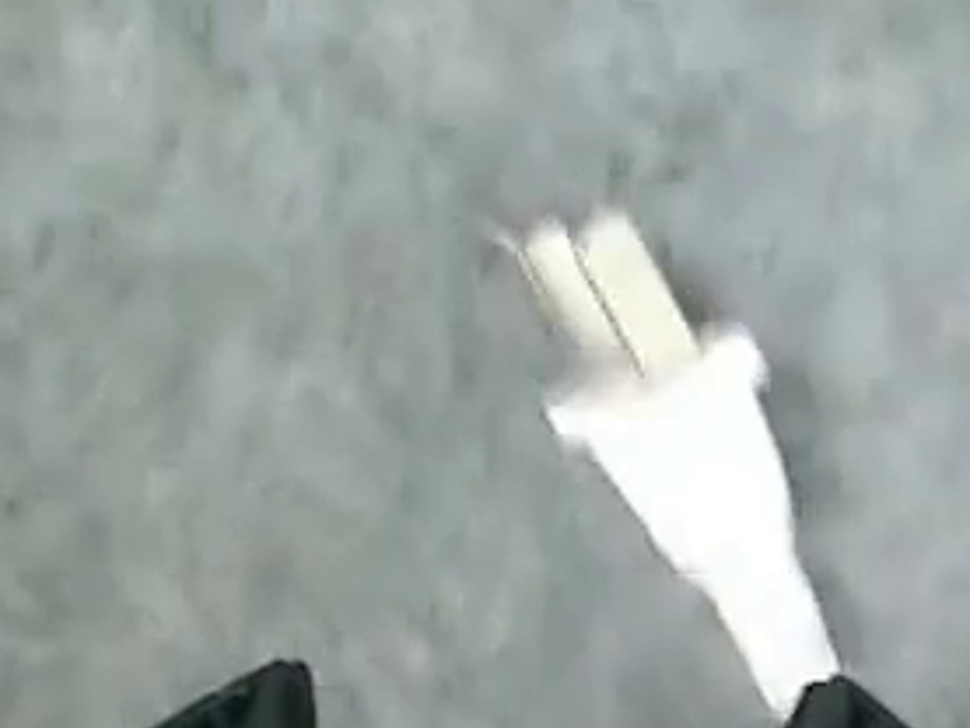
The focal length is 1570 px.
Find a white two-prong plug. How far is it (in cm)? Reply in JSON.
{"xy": [677, 439], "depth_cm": 16.1}
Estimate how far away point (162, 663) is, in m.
0.189
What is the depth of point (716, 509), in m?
0.166
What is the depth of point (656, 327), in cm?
16.1
